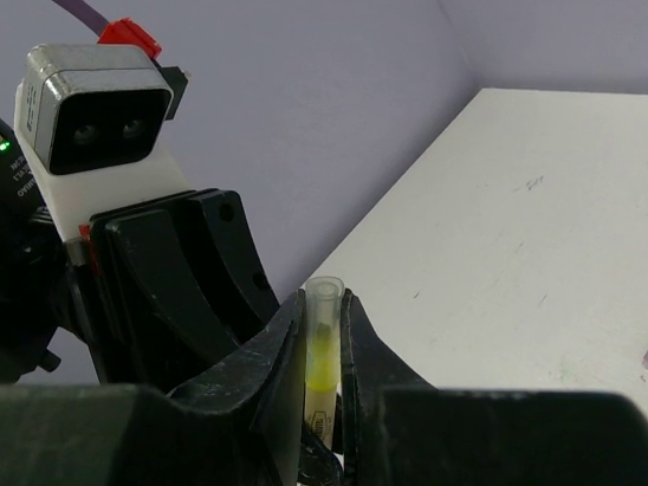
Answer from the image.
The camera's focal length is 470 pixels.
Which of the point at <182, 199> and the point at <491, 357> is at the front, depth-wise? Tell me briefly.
Should be the point at <182, 199>.
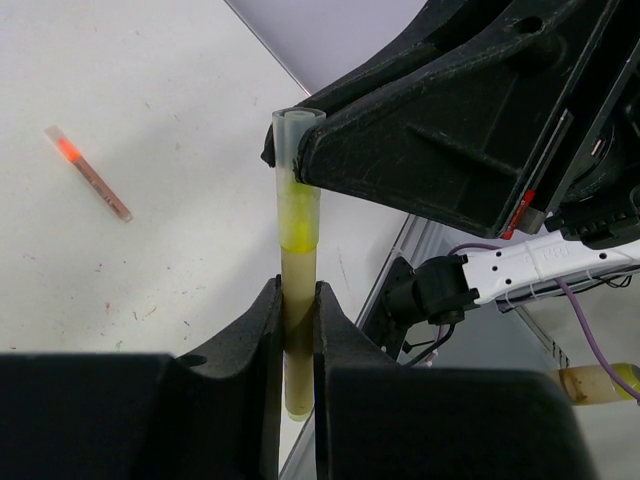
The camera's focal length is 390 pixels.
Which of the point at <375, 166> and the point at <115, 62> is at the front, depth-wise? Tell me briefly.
Should be the point at <375, 166>.
